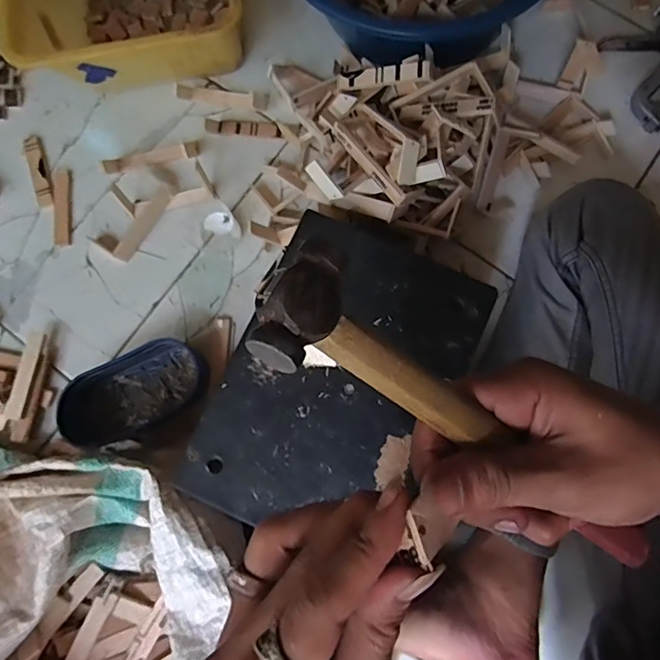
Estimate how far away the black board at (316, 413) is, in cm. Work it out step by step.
Endpoints: (396, 235), (251, 525)
Physical span ≈ 29.7 cm
Span in pixels = √((396 − 251)² + (525 − 235)²) = 324 px
Focal length ≈ 500 px
Distance from the camera = focal length × physical span ÷ span in pixels = 500 × 29.7 ÷ 324 = 45.8 cm
